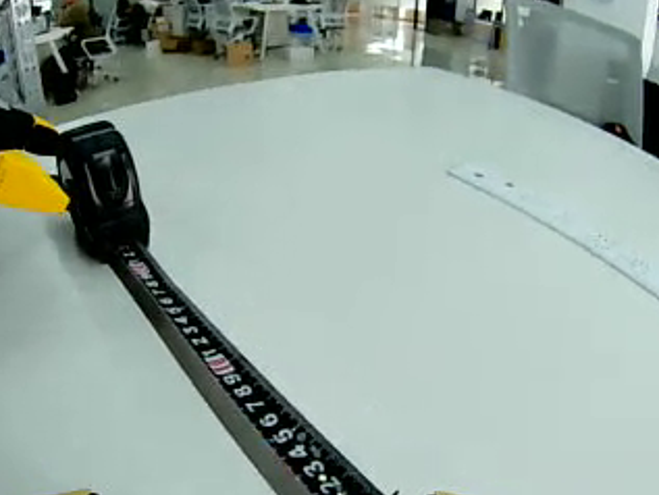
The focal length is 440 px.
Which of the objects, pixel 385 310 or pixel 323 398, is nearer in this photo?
pixel 323 398

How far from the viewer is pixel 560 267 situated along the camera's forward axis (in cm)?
31.5

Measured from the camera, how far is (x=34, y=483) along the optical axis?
0.14 metres

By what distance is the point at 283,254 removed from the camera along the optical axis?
11.45 inches

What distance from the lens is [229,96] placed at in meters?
0.63

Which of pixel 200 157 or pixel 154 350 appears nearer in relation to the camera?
pixel 154 350

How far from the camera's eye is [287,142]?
0.47 m

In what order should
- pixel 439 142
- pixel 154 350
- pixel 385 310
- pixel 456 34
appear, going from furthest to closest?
pixel 456 34, pixel 439 142, pixel 385 310, pixel 154 350

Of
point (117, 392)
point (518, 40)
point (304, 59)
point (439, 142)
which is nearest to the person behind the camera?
point (117, 392)

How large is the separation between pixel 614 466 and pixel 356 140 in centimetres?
40.5

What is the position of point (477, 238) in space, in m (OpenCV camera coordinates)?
(0.116, -0.008, 0.333)

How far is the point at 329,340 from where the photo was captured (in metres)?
0.23

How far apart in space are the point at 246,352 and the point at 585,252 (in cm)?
29.8

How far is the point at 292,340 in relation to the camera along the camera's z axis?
228 mm

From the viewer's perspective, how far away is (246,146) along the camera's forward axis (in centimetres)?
44.9

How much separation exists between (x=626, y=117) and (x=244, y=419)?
1.20 meters

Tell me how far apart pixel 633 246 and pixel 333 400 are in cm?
35.1

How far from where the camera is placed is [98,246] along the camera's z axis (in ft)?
0.87

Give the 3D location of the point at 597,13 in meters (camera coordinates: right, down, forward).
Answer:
(2.689, -2.283, 3.261)

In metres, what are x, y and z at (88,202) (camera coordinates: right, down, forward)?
(-0.155, -0.031, 0.254)

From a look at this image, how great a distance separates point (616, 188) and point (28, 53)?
45.62 inches

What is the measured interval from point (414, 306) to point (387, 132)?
320mm

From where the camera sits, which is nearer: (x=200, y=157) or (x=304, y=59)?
(x=200, y=157)
